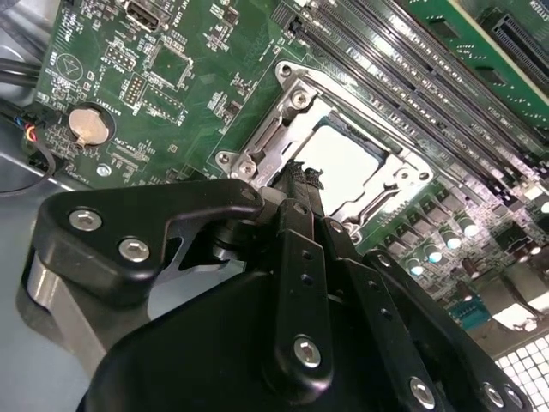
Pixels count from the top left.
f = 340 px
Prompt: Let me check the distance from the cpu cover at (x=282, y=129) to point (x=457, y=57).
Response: 0.083m

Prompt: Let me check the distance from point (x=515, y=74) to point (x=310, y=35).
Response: 0.081m

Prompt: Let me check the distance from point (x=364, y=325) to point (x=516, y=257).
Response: 0.177m

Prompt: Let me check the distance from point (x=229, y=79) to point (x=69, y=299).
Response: 0.124m

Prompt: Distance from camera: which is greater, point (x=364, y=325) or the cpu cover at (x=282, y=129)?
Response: The cpu cover at (x=282, y=129)

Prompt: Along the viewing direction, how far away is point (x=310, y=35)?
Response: 0.147m

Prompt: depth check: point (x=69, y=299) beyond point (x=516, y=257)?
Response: Nope

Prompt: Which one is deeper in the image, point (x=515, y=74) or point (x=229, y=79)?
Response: Point (x=229, y=79)

